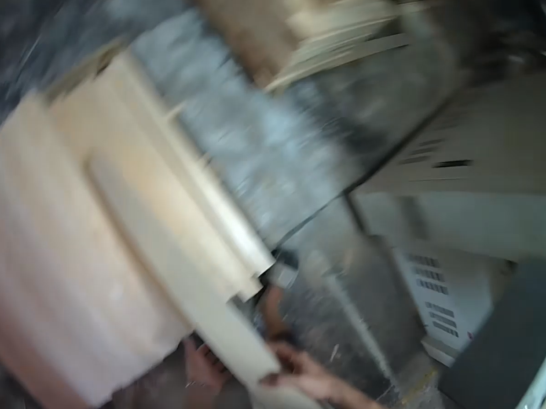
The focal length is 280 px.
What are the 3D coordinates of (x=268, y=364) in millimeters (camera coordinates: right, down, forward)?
(-3, 256, 403)

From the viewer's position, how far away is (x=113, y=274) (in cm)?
62.0

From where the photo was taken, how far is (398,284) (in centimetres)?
122.6

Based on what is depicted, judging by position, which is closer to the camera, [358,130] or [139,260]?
[139,260]

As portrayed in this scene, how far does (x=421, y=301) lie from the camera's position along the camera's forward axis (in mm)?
1145

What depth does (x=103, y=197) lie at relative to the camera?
0.642 m

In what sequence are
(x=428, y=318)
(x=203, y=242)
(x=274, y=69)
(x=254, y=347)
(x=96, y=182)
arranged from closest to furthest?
(x=254, y=347)
(x=96, y=182)
(x=203, y=242)
(x=274, y=69)
(x=428, y=318)

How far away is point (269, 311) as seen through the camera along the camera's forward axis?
93.8cm

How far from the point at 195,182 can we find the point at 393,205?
0.653 m

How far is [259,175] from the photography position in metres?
1.071

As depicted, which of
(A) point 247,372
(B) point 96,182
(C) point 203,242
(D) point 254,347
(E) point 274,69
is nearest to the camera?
(A) point 247,372

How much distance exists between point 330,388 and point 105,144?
2.571ft

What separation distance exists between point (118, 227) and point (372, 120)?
1137 millimetres

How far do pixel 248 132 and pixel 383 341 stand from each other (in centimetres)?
122.3

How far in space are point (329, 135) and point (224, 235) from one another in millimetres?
642

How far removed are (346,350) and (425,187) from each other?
0.927 meters

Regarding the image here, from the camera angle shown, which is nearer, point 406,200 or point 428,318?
point 406,200

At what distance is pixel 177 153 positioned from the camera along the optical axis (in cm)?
80.3

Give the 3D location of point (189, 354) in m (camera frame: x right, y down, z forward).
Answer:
(-0.157, 0.285, 0.468)

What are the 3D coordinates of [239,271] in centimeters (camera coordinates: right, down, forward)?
(-9.9, 20.0, 82.6)

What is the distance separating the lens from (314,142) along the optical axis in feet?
3.717

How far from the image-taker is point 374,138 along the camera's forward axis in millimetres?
1229

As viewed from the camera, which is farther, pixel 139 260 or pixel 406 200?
pixel 406 200
